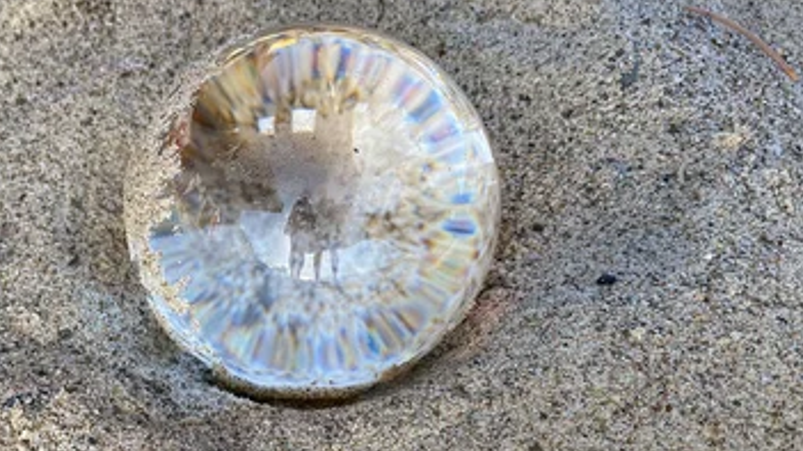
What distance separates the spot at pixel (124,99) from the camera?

Approximately 16.7 inches.

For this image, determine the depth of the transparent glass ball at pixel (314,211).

That's 15.6 inches.

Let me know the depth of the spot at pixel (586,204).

Somewhere near 15.9 inches.

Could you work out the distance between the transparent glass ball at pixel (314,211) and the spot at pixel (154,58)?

I'd say 2.4 inches.

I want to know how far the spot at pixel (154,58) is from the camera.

The depth is 17.0 inches.

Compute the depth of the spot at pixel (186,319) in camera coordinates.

Depth: 15.7 inches.

